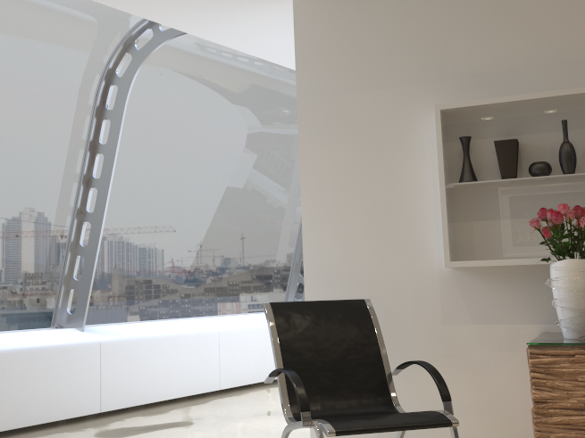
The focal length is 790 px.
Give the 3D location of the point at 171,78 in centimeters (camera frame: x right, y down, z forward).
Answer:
(-111, -129, 714)

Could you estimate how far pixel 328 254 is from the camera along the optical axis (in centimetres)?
490

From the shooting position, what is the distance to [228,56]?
24.1ft

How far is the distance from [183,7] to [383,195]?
183 cm

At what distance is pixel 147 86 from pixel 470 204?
359cm

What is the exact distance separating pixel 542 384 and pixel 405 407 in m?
1.15

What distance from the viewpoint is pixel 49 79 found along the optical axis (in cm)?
615

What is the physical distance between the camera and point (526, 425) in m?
4.44

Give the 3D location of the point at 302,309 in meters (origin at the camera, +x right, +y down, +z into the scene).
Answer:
(0.05, 0.49, 4.35)

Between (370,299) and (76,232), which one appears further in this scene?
(76,232)

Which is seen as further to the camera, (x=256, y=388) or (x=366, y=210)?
(x=256, y=388)

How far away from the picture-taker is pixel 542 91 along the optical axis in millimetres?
4506

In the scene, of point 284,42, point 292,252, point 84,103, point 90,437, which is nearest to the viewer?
point 90,437

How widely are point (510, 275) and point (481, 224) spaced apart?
0.34 meters

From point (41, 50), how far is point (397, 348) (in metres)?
3.51

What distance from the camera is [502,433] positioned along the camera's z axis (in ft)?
14.7

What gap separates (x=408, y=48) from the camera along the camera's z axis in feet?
15.7

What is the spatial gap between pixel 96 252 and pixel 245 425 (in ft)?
6.19

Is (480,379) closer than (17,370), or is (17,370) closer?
(480,379)

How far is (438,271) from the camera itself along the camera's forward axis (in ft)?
15.3

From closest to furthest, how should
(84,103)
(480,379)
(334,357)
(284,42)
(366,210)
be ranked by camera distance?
(334,357), (480,379), (366,210), (284,42), (84,103)

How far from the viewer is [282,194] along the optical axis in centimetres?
909

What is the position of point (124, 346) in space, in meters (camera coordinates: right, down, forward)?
(-1.43, 1.09, 6.72)
